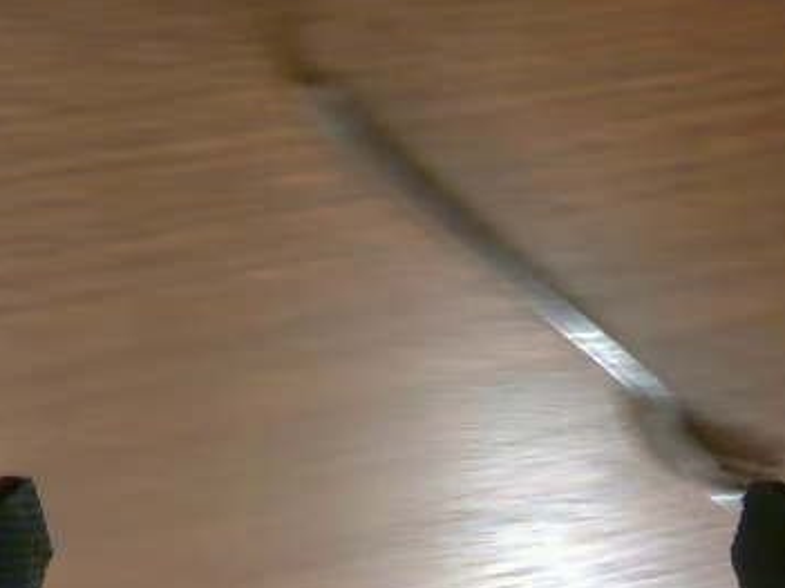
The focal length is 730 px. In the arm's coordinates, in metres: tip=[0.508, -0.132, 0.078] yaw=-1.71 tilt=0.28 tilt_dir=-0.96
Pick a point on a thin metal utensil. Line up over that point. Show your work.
Thin metal utensil: pixel (669, 430)
Going straight down, the gripper lands at: (313, 320)
Error right in the picture ≈ 0.097 m
Error up in the picture ≈ -0.039 m
Picture right, in the arm's axes = (cos(yaw), sin(yaw)) = (cos(-1.71), sin(-1.71)) = (-0.139, -0.990)
Picture up, in the arm's axes = (-sin(yaw), cos(yaw)) = (0.990, -0.139)
Move = error right · picture right + error up · picture up = 0.097 · (-0.139, -0.990) + (-0.039) · (0.990, -0.139) = (-0.052, -0.091) m
Goal = tip + move = (0.508, -0.132) + (-0.052, -0.091) = (0.456, -0.223) m
Length of the move = √((-0.052)² + (-0.091)²) = 0.105 m
Already lined up (within 0.02 m)? 0.105 ≥ 0.02, so no
